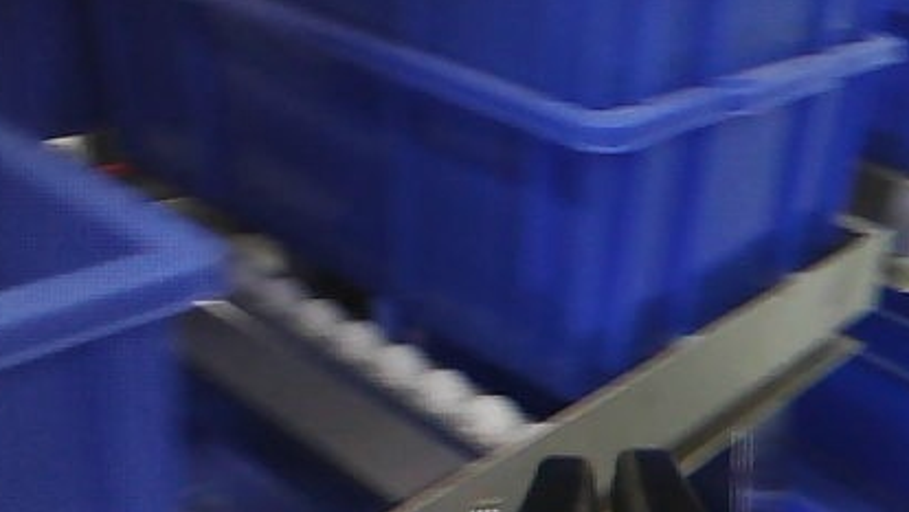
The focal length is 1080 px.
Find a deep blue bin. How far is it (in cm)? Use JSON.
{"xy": [550, 236], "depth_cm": 58.6}
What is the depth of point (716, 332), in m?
0.685
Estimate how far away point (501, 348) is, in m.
0.634
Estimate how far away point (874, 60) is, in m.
0.734
